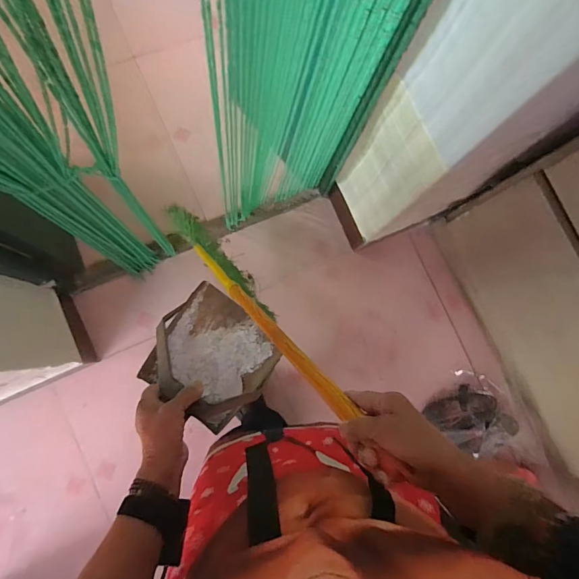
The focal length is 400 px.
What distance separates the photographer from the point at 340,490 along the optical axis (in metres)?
0.42

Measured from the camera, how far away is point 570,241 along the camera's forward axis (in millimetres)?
853

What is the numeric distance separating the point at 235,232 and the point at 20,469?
89.9 centimetres

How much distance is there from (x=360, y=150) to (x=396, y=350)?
2.019 ft

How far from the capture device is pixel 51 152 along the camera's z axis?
1.713ft

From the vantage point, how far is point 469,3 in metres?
0.54

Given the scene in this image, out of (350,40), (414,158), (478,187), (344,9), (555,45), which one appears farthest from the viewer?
(478,187)

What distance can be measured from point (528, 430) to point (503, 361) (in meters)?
0.21

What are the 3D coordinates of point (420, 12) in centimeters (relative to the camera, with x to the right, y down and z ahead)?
(19.9, -42.0, 60.1)

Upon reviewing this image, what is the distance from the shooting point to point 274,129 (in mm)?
777

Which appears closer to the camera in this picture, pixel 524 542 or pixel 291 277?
pixel 524 542

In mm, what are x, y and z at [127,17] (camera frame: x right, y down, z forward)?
(-530, -894, 1302)

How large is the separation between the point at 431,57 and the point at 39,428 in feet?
4.19

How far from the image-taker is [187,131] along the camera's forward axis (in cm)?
126.4

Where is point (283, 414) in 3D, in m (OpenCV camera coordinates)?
(-0.017, 0.369, 1.176)

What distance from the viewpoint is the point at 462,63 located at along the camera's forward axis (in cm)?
59.0

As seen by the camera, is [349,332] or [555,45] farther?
[349,332]

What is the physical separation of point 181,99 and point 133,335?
0.80 metres

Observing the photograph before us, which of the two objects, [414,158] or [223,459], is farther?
[414,158]

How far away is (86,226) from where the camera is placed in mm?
787

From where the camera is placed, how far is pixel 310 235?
1300 millimetres

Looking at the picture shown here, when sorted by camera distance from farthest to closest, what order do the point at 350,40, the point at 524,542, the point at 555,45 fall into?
the point at 350,40 > the point at 555,45 > the point at 524,542

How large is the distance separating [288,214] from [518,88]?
0.84 m
